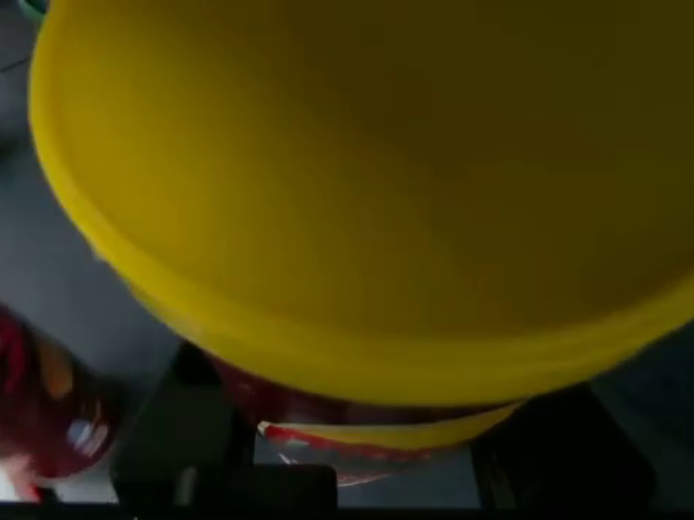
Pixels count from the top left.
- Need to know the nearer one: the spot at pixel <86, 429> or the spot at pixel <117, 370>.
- The spot at pixel <86, 429> is in front.
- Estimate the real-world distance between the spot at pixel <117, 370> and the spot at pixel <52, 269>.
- Looks like 0.106 m.
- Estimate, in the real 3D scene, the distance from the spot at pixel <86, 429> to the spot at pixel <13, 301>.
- Straight line: 0.154 m.
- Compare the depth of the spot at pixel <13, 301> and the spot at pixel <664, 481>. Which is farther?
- The spot at pixel <13, 301> is further.
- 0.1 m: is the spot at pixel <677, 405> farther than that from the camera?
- Yes
